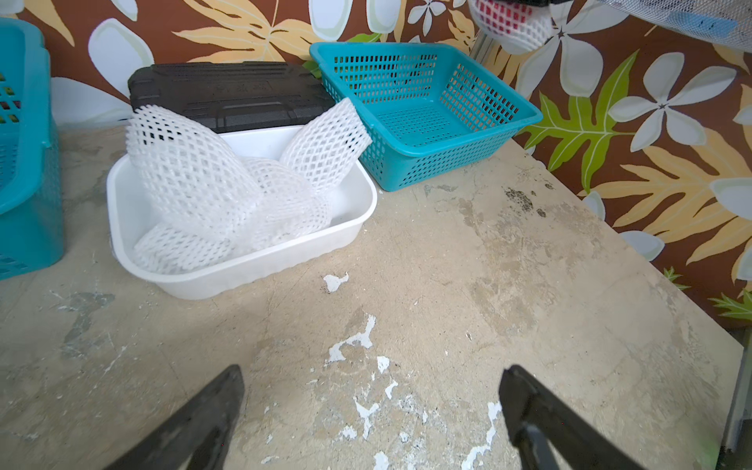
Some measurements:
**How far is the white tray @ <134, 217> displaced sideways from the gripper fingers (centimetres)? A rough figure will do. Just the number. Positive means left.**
23

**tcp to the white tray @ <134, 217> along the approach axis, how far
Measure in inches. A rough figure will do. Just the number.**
7

